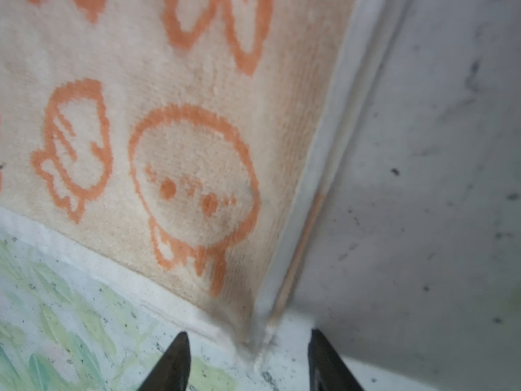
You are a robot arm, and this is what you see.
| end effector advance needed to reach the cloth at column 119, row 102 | 3.4 cm |
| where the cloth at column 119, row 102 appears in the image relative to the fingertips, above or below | above |
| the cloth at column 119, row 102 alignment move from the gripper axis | left 4.6 cm, up 7.9 cm |
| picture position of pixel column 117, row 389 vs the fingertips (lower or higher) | lower |
